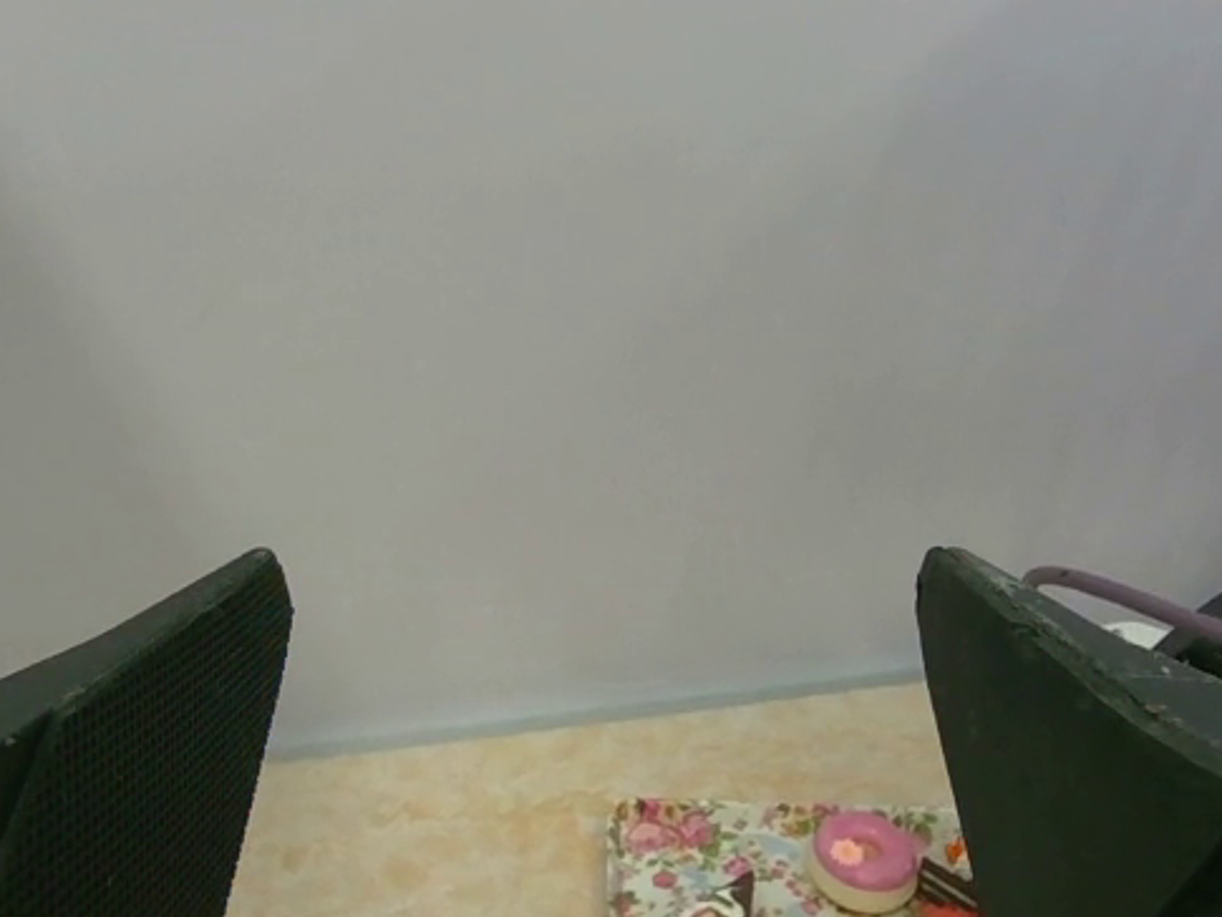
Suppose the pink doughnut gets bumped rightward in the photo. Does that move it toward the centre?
No
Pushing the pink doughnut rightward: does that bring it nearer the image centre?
No
